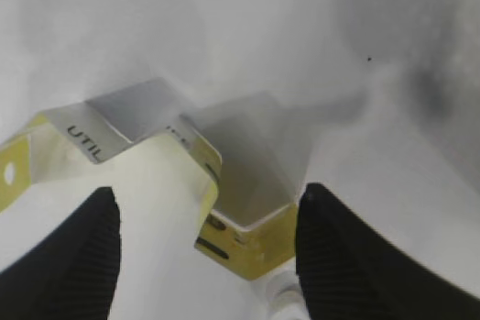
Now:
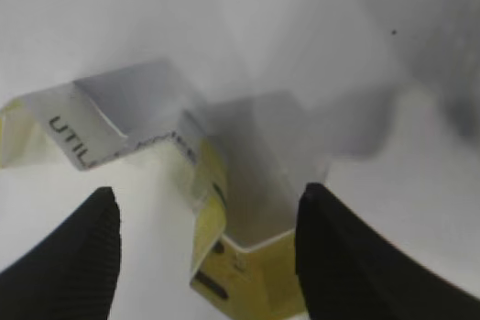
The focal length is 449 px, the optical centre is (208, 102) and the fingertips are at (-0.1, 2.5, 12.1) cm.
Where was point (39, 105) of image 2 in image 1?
[58, 118]
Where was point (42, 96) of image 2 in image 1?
[60, 112]
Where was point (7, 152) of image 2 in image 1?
[36, 168]
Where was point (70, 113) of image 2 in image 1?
[83, 123]
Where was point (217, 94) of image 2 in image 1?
[207, 100]
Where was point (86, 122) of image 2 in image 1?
[98, 130]
